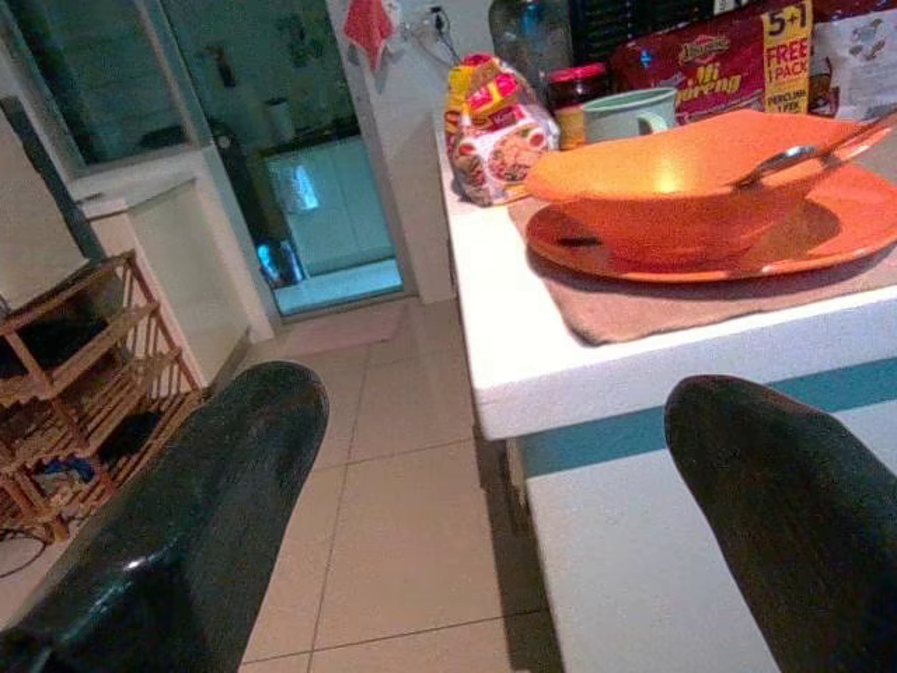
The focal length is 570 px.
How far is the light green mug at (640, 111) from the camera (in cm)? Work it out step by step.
Real size ≈ 7.5 cm
Edges: (583, 122), (674, 106)
Size in the image = √((674 - 583)² + (122 - 106)²) = 92 px
Depth = focal length × real size / size in the image = 570 × 7.5 / 92 = 46.5 cm
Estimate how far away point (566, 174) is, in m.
0.397
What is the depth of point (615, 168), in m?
0.410
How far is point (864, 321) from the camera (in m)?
0.268
